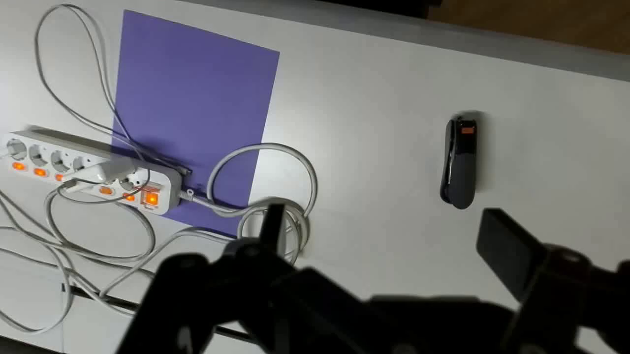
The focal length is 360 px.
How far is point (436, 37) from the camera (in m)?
0.525
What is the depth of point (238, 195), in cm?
62.0
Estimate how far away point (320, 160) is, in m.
0.585
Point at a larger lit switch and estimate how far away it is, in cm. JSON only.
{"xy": [152, 198], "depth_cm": 60.4}
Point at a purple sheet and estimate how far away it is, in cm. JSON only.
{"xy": [191, 98], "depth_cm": 58.9}
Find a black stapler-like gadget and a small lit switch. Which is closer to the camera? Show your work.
Black stapler-like gadget: at (463, 164), depth ≈ 50.3 cm
Small lit switch: at (128, 196), depth ≈ 61.2 cm
Compare the depths: 50.3 < 61.2
Answer: black stapler-like gadget
